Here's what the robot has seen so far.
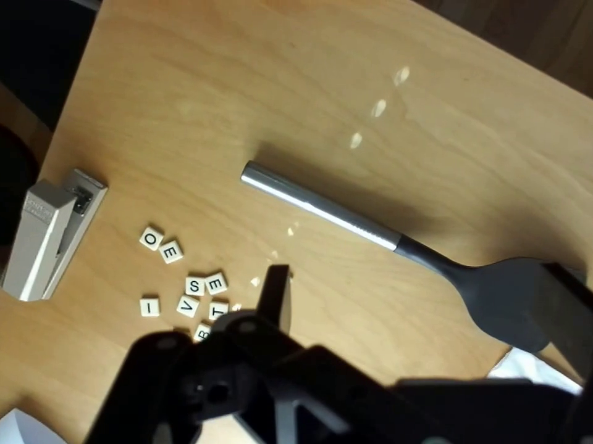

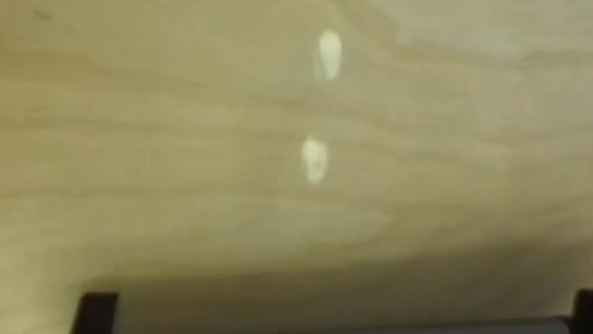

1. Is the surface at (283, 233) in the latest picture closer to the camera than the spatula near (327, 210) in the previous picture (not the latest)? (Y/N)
Y
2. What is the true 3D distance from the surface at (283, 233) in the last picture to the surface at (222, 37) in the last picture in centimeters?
6.7 cm
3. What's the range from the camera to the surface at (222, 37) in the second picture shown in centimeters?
27.3 cm
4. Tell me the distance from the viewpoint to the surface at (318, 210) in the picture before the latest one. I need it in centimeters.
41.2 cm
